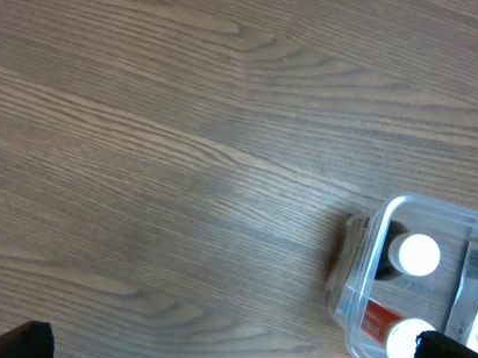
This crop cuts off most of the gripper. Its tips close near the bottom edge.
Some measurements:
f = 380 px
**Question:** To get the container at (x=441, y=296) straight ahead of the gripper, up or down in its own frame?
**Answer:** down

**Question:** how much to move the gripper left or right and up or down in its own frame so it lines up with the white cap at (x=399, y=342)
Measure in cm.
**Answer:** right: 11, down: 10

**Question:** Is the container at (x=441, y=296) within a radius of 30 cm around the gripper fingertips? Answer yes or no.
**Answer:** No

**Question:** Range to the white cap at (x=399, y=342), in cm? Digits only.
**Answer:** 23

